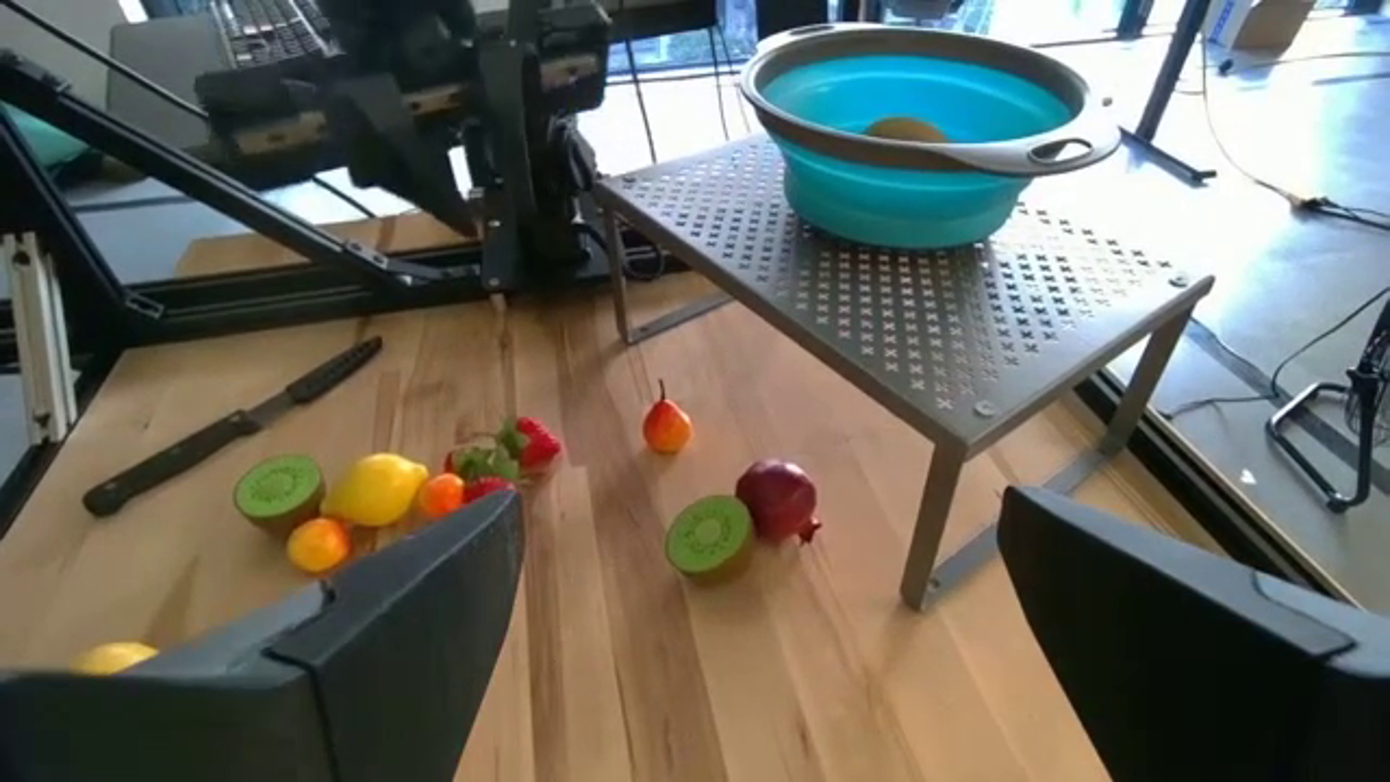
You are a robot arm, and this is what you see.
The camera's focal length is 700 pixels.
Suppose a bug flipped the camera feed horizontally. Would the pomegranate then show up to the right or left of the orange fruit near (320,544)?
Left.
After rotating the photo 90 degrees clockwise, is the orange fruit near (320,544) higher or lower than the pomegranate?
Higher.
